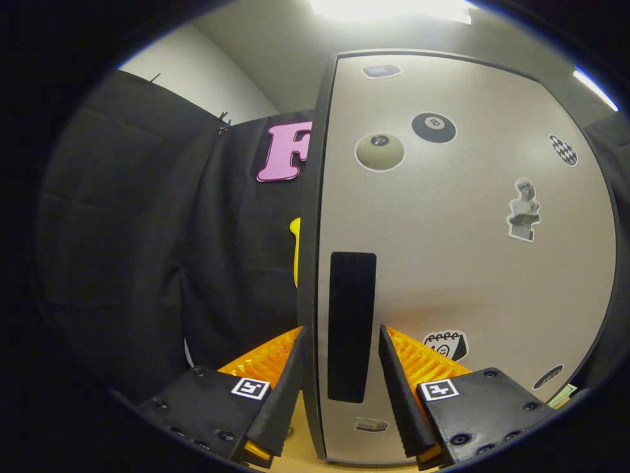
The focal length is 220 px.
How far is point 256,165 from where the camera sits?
30.35 inches

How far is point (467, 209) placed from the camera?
5.49 inches

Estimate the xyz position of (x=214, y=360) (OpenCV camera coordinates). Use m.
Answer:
(-0.488, 0.624, 0.717)

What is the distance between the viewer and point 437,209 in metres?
0.148

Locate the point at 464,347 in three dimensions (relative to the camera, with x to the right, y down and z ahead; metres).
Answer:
(0.120, 0.106, 0.118)

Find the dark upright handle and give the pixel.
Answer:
(351, 325)

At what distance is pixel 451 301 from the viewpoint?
0.442 ft

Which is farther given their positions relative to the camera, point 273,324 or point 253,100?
point 253,100

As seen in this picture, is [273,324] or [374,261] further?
[273,324]

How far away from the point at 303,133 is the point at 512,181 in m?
0.794

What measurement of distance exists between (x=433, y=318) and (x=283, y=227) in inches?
24.53

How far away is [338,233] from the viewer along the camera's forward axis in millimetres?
164

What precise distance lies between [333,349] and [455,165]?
206mm

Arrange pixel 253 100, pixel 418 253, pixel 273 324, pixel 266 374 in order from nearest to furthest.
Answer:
1. pixel 266 374
2. pixel 418 253
3. pixel 273 324
4. pixel 253 100

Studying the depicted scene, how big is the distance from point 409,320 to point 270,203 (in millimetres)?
666

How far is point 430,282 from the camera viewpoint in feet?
0.467

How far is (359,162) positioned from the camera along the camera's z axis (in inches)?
6.78

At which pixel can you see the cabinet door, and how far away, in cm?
[470,263], 13.4 cm

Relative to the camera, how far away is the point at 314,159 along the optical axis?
18.3 cm
